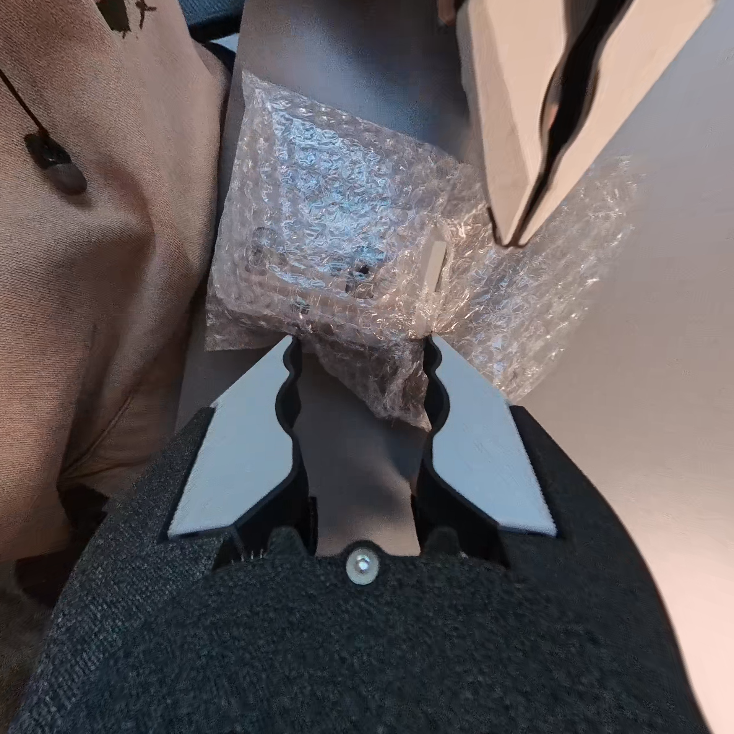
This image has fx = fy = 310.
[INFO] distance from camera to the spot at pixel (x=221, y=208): 187 mm
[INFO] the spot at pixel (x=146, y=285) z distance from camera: 161 mm
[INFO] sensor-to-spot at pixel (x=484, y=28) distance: 76 mm
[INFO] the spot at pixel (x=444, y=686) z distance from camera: 40 mm
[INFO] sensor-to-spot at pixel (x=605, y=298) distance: 135 mm
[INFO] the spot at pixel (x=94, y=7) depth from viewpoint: 129 mm
